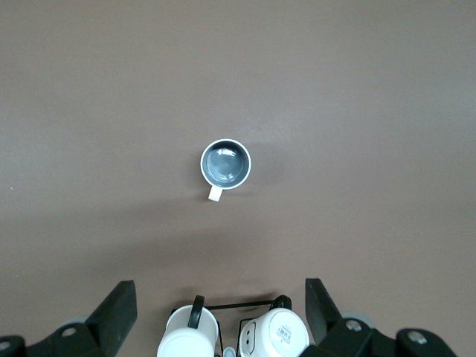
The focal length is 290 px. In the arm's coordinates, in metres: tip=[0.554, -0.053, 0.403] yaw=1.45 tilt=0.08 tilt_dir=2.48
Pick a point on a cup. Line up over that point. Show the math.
Cup: at (190, 335)
Where the gripper would land: (224, 199)
Offset right in the image ≈ -0.054 m
Offset up in the image ≈ -0.187 m
Image right, in the arm's axes = (cos(yaw), sin(yaw)) = (cos(1.45), sin(1.45)) = (0.121, 0.993)
Image up, in the arm's axes = (-sin(yaw), cos(yaw)) = (-0.993, 0.121)
Move = offset right × image right + offset up × image up = -0.054 × (0.121, 0.993) + (-0.187) × (-0.993, 0.121) = (0.179, -0.076) m
Goal = tip + move = (0.554, -0.053) + (0.179, -0.076) = (0.733, -0.129) m
Distance to move = √(0.179² + (-0.076)²) = 0.194 m
Lined up before the move (within 0.02 m)? 0.194 ≥ 0.02, so no
